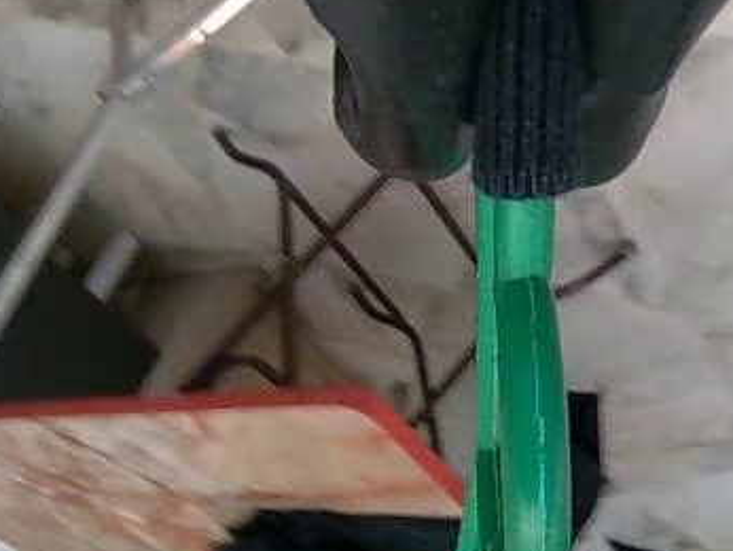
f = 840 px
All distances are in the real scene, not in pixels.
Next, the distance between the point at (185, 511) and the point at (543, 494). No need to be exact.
Close to 947 millimeters.
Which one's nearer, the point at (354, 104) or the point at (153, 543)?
The point at (354, 104) is in front.
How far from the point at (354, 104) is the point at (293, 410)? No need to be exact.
Around 624 millimeters, point to point.
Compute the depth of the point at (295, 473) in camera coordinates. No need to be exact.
Around 803 millimeters.
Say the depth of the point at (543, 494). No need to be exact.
87 millimeters.
